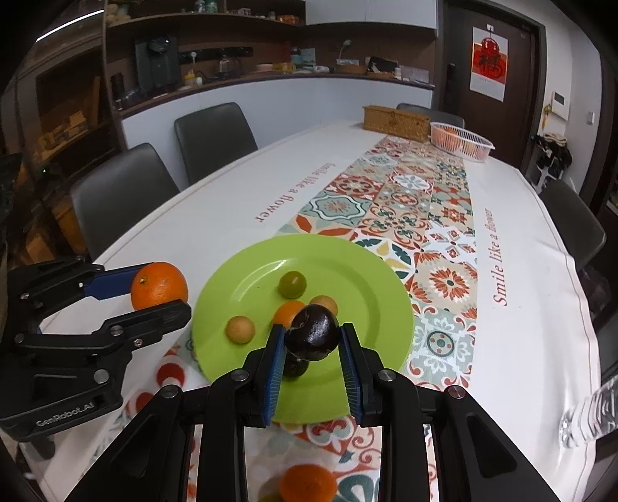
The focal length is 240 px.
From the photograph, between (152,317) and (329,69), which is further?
(329,69)

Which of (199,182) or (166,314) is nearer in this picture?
(166,314)

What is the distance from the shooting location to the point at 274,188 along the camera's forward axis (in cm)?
44.9

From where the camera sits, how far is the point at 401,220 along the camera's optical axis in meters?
0.362

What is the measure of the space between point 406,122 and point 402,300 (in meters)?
0.786

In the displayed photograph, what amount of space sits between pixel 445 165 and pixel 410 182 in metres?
0.227

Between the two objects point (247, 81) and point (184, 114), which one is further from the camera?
point (247, 81)

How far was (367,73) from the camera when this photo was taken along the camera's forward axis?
54.68 inches

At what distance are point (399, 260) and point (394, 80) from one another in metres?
1.747

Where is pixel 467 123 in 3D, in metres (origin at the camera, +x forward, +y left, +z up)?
(1.502, -1.377, 1.269)

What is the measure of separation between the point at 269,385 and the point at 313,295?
182 mm

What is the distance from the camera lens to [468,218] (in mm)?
373

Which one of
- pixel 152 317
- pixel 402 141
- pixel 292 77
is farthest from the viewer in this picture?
pixel 292 77

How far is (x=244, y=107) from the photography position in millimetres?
1026

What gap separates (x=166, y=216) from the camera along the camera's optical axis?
0.401 meters

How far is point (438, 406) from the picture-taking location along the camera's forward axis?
60 millimetres

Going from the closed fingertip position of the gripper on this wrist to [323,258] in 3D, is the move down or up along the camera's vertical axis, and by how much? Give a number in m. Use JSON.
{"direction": "up", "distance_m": 0.045}

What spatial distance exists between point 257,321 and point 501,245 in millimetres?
408

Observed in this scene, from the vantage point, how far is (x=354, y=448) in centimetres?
14.8

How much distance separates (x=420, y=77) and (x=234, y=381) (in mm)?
2136

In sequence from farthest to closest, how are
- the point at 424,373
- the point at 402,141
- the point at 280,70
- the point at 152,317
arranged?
the point at 280,70 → the point at 402,141 → the point at 424,373 → the point at 152,317

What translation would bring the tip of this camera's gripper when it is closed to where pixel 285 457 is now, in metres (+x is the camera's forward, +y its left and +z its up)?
(0.015, 0.023, -0.116)

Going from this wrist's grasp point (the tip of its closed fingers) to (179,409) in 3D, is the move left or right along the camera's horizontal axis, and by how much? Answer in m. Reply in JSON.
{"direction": "left", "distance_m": 0.042}

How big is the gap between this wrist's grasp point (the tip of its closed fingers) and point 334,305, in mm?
92

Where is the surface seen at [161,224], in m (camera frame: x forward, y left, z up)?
(0.380, 0.286, 0.078)

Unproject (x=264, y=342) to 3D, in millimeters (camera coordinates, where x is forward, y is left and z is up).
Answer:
(216, 46, -73)

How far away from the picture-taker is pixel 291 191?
43.3 cm
